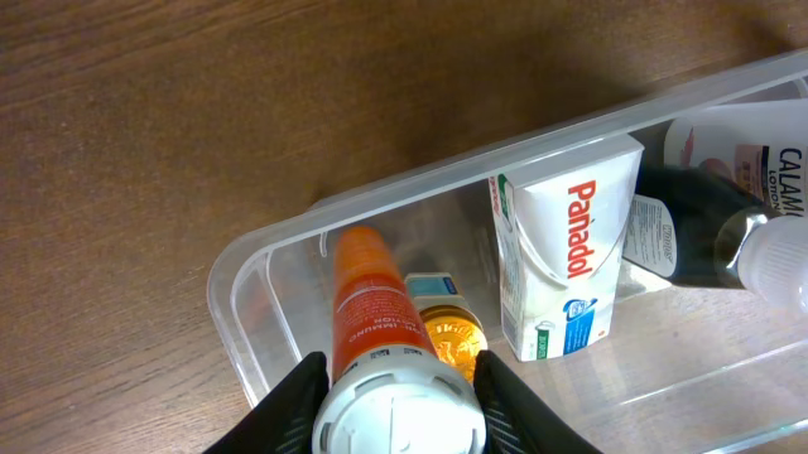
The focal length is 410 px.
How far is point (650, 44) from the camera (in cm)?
21.3
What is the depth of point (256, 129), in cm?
20.7
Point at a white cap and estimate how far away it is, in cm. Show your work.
Position in the image: (773, 262)
Opposite edges: (773, 220), (773, 302)
Size in pixels = 302 - 220 = 82 px
Physical size: about 2.6 cm
Depth = focal length * physical size / size in pixels = 410 * 2.6 / 82 = 13.0 cm
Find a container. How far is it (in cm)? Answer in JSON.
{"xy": [688, 384], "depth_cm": 26.6}
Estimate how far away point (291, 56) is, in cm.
20.1
